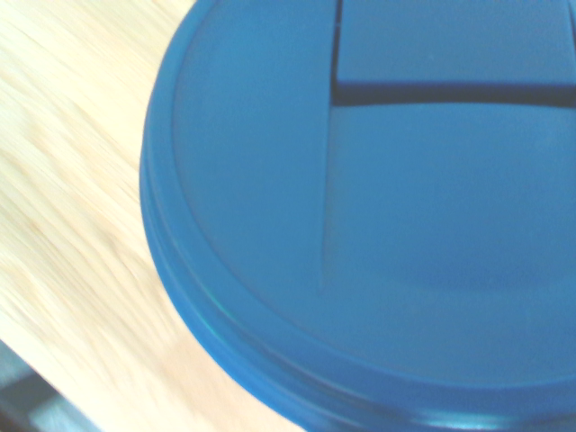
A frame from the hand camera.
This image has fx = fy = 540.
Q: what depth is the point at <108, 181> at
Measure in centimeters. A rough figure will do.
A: 36 centimeters
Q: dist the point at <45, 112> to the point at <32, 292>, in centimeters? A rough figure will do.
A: 12 centimeters
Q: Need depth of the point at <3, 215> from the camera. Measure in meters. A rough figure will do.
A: 0.36 meters
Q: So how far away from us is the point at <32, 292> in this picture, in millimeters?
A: 357 millimeters
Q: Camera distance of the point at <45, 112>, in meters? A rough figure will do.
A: 0.36 meters
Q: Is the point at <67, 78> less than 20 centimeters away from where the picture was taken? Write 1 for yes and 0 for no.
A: 0
